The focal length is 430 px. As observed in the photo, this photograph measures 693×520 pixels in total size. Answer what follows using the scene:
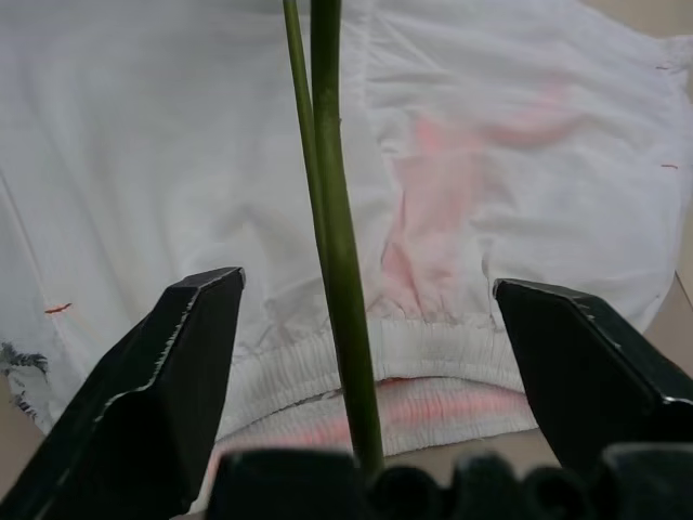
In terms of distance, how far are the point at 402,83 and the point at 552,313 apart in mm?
217

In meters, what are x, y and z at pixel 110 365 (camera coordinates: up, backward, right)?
(-0.015, -0.061, -0.033)

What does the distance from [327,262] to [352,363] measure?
2.1cm

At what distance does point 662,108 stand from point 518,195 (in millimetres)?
153

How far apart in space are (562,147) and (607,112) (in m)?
0.052

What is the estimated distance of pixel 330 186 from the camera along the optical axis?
89 millimetres

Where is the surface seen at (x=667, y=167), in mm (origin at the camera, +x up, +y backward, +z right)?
(61, -282, 217)

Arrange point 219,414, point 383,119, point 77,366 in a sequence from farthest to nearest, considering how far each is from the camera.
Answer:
point 383,119
point 77,366
point 219,414

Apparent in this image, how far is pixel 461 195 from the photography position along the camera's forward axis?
0.243 m

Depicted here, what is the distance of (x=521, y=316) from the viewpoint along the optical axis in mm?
90

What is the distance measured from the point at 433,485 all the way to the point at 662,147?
0.325 meters

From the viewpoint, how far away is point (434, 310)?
0.202m

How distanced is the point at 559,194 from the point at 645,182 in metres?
0.067

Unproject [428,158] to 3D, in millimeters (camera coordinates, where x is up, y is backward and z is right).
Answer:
(58, -249, 51)

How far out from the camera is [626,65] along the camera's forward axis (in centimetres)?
30.7

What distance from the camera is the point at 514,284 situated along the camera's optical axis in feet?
0.315

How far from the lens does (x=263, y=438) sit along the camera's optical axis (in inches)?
6.73

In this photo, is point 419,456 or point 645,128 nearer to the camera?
point 419,456

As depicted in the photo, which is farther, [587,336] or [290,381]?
[290,381]

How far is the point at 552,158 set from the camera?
10.51 inches

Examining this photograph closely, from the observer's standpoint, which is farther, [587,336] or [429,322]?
[429,322]

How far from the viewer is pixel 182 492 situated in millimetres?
65

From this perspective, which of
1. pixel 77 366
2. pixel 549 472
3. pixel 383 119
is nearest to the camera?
pixel 549 472
